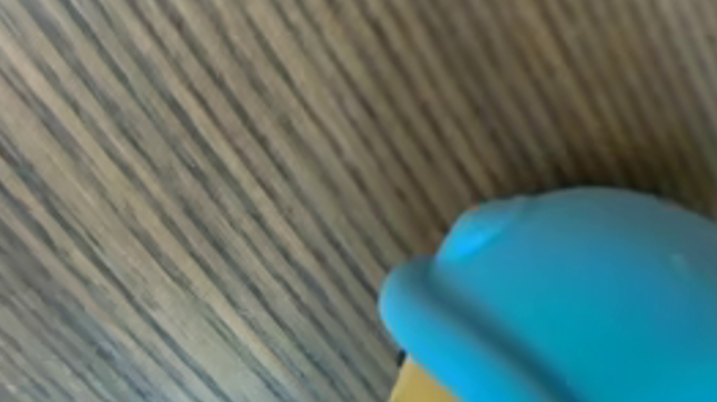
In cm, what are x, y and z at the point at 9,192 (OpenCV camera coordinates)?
(-3.8, -0.1, 10.3)

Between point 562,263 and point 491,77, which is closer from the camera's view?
point 562,263

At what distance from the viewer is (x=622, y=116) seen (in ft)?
0.331

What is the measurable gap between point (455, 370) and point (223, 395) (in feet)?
0.154

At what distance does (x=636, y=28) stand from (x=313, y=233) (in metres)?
0.044

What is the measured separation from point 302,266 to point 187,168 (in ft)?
0.058

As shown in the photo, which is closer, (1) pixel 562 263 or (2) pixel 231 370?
(1) pixel 562 263

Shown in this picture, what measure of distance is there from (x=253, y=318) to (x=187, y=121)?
0.026 metres

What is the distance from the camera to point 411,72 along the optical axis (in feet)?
0.322

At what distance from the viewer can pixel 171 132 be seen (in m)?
0.100

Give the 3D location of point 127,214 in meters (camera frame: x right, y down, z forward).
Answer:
(-0.026, 0.001, 0.104)

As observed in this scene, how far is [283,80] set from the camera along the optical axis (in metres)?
0.098

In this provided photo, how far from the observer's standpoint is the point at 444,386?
0.079 metres

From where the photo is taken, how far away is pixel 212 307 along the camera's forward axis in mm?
110

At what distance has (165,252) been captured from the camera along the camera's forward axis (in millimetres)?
106

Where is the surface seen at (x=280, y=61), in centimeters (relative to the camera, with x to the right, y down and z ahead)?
(-0.8, -1.5, 9.7)

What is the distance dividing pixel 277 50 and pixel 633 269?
4.4 cm

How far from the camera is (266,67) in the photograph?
0.319 ft

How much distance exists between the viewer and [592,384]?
7.3cm

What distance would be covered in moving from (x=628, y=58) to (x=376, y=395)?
53mm

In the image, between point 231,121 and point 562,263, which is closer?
point 562,263
